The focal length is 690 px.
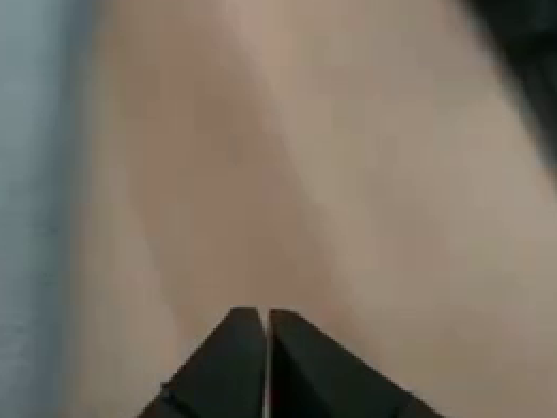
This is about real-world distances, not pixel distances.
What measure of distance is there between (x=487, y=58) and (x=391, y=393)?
0.12 meters

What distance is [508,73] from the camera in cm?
17.4

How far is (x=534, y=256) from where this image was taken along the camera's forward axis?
15.4 cm

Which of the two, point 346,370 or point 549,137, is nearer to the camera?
point 346,370

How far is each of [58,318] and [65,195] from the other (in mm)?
24

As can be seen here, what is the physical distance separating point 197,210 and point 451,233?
55mm

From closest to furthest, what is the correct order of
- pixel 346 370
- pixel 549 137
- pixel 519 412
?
pixel 346 370
pixel 519 412
pixel 549 137

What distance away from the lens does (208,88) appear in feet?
0.48

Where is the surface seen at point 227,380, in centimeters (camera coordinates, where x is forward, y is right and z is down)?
(7.8, -0.6, 2.0)

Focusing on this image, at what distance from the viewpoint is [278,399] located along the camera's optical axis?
0.09 meters

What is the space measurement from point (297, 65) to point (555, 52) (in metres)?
0.07

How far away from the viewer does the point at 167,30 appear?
0.489 feet

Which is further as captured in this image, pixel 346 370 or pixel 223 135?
pixel 223 135

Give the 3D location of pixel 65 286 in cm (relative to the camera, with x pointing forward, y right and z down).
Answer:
(11.9, -3.8, 1.4)

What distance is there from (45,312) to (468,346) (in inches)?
3.20

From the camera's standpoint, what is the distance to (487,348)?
0.14 m

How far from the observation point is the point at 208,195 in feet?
0.45

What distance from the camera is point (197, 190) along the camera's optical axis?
0.444ft

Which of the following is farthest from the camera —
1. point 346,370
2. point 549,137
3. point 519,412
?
point 549,137

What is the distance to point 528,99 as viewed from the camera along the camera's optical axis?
172 millimetres

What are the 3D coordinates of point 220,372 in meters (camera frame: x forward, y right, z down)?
(0.080, -0.007, 0.019)

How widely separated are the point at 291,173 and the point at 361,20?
47mm

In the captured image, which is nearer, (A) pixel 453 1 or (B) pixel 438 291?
(B) pixel 438 291
